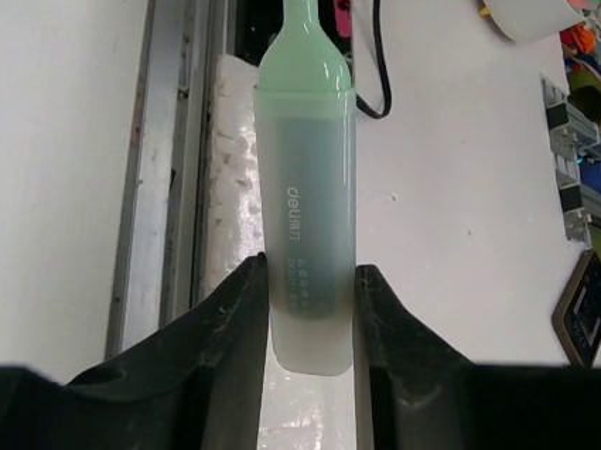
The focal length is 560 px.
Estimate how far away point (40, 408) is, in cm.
3.9
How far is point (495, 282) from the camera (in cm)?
54.5
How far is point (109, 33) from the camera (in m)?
0.31
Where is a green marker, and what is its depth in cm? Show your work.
Location: (304, 98)
Opposite edges: (260, 170), (354, 170)
Apparent size = 354 − 260 = 94 px
Actual size ≈ 2.2 cm
Depth = focal length × actual size ÷ apparent size = 560 × 2.2 ÷ 94 = 13.1 cm
